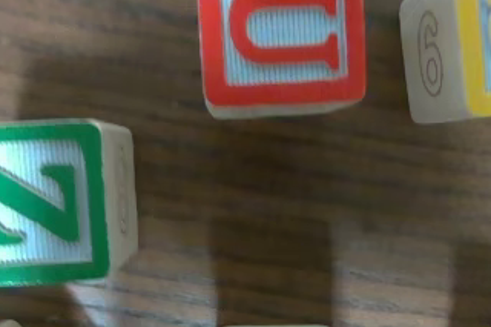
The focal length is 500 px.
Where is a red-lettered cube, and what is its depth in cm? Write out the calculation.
Location: (280, 0)
Endpoints: (200, 29), (362, 20)
Size in pixels = √((362 − 200)² + (29 − 20)²) = 162 px
True size ≈ 3.0 cm
Depth = focal length × true size ÷ size in pixels = 500 × 3.0 ÷ 162 = 9.3 cm
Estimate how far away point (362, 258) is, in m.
0.127
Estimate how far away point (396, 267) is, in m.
0.127
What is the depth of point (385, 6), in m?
0.121
